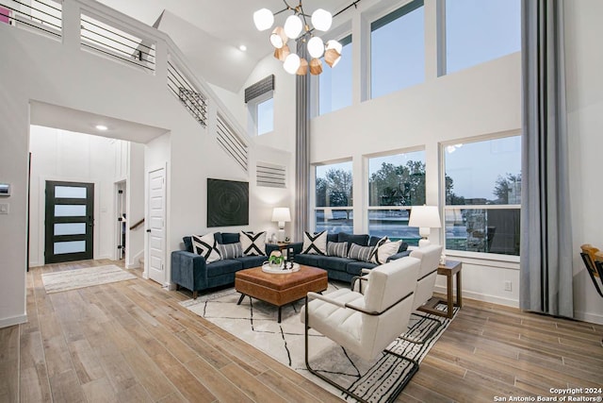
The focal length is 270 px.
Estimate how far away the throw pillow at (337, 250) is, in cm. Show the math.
Endpoints: (327, 249), (348, 249)
Actual size: about 37.3 cm
Size in pixels = 348 - 327 = 21 px
Distance = focal length * actual size / size in pixels = 270 * 37.3 / 21 = 479.6 cm
